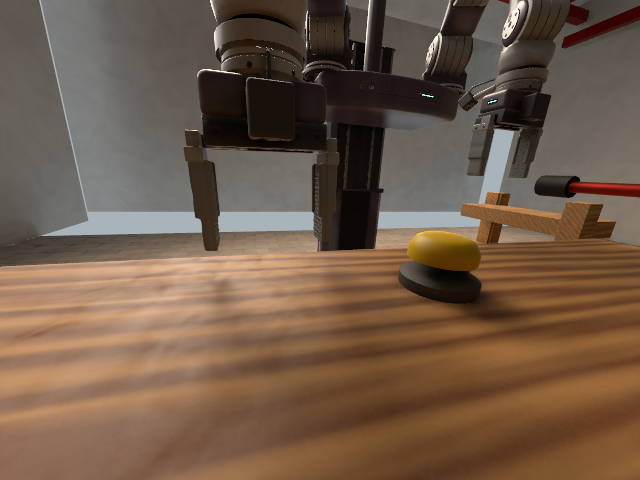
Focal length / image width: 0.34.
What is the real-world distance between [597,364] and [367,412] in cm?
13.8

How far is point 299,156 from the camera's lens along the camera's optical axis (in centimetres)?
557.7

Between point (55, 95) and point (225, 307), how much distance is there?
17.686ft

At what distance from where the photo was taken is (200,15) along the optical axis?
4.409 meters

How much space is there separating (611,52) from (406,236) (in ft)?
16.650

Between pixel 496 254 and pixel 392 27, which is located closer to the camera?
pixel 496 254

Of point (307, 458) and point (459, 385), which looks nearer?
point (307, 458)

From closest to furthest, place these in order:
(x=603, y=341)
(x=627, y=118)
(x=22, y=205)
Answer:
(x=603, y=341), (x=22, y=205), (x=627, y=118)

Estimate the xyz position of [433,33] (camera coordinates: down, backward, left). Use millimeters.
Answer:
(-4912, -5643, -2700)

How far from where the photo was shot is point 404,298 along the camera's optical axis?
0.193 meters

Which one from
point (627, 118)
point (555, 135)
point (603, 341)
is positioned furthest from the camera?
point (555, 135)

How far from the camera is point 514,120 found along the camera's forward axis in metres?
0.389

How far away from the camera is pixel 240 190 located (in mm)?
5429

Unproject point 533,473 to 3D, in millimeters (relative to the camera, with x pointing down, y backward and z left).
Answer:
(79, -81, -73)

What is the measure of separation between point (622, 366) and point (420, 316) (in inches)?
4.08

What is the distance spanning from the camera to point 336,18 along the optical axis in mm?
554

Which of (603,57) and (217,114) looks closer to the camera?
(217,114)

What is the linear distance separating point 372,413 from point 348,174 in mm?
861

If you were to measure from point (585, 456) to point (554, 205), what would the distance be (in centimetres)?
717.6

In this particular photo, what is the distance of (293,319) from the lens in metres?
0.159

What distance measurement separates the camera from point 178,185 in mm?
5065

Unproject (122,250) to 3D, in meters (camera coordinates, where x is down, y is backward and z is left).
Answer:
(0.120, -2.716, 2.261)

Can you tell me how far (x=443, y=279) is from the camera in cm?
19.8
